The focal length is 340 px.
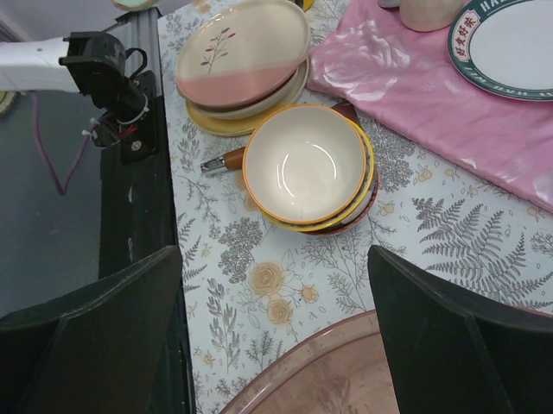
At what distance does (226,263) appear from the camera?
42.3 cm

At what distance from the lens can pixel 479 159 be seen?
360 mm

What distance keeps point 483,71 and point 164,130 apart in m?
0.47

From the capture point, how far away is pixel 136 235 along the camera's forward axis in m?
0.49

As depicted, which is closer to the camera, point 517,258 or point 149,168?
point 517,258

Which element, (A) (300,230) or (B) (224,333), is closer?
(A) (300,230)

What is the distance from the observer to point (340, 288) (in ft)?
1.21

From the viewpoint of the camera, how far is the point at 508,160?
0.35 meters

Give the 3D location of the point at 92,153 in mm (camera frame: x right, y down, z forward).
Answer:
(-326, -102, 594)

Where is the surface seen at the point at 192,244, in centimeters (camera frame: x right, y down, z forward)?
(-11.2, 4.5, 45.0)

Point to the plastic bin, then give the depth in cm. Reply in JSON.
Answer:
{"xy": [333, 379], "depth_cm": 33.4}

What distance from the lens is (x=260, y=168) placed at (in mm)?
324

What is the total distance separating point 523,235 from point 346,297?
18.7 cm

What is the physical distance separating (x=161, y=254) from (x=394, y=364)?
9.3 centimetres

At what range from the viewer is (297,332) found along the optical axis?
0.36 m

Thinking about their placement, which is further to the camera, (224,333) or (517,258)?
(224,333)

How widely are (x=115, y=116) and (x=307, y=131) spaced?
393 mm

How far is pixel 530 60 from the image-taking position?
0.40 m
